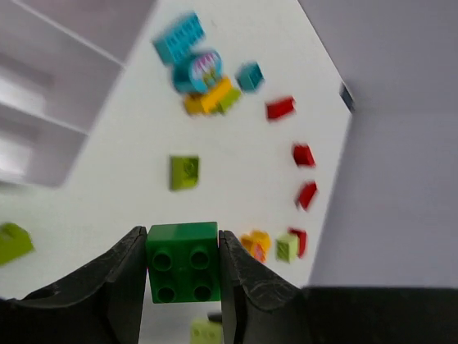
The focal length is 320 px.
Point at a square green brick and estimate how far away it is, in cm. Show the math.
Pixel: (182, 250)
Edge pixels: (181, 224), (185, 301)
Size in pixels = sqrt((185 - 181)^2 + (301 - 224)^2) = 77 px
Physical size: about 3.4 cm
Depth = focal length * physical size / size in pixels = 320 * 3.4 / 77 = 14.1 cm
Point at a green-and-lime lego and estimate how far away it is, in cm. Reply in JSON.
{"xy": [7, 242], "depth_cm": 26.5}
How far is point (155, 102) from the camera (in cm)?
38.6
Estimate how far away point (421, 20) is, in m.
0.546
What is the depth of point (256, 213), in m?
0.603
